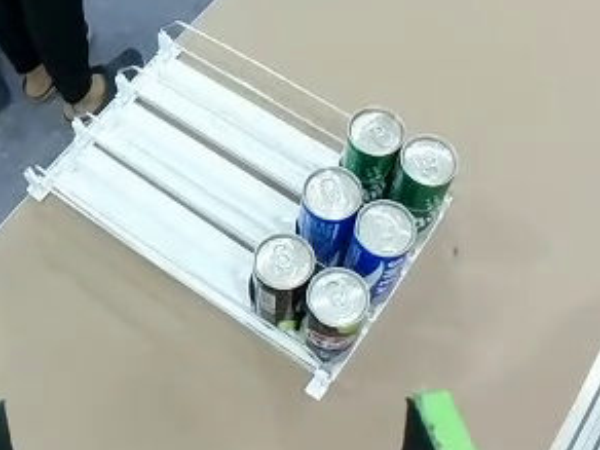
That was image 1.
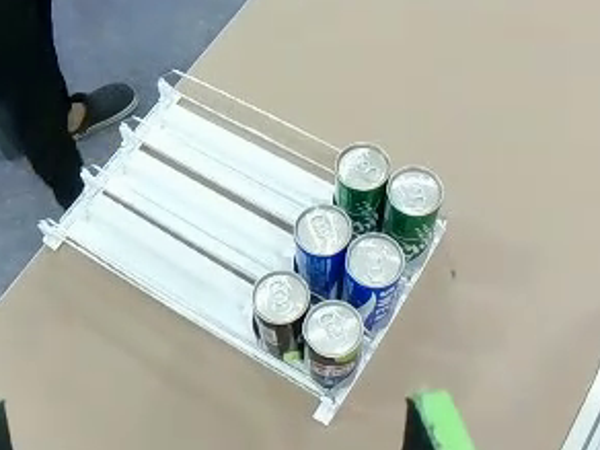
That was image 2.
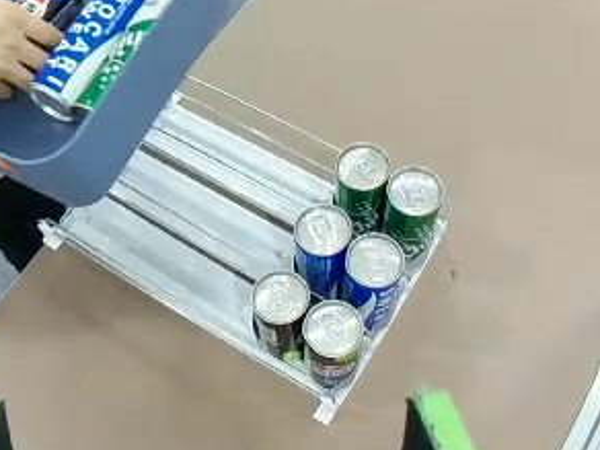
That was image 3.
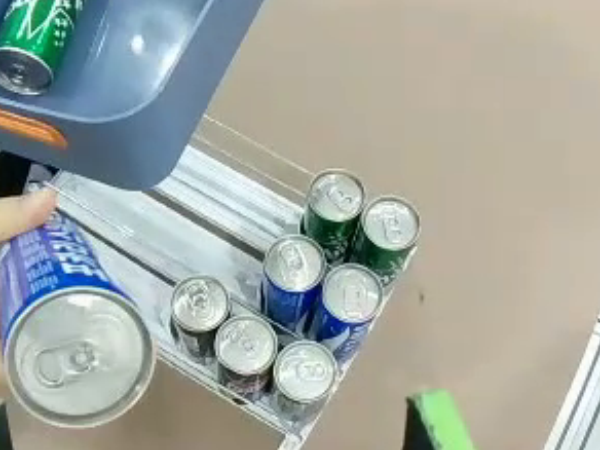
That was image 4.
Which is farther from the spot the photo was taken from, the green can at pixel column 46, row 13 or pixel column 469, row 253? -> pixel column 469, row 253
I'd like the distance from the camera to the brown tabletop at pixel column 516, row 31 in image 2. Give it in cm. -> about 93.3cm
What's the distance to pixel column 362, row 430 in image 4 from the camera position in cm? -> about 70.4cm
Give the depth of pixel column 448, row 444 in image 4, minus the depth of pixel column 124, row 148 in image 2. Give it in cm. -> -72.8cm
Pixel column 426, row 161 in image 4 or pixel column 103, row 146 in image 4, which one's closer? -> pixel column 103, row 146 in image 4
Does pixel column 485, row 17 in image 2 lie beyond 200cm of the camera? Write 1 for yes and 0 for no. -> 0
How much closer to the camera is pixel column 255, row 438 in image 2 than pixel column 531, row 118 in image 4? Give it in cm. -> 15.4cm
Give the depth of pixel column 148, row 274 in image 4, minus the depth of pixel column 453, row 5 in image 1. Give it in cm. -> -15.7cm
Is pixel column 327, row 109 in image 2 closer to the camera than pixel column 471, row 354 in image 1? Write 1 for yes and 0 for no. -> 0
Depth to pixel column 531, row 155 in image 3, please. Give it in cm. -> about 85.1cm
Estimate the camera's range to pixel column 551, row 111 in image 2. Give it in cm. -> about 87.7cm
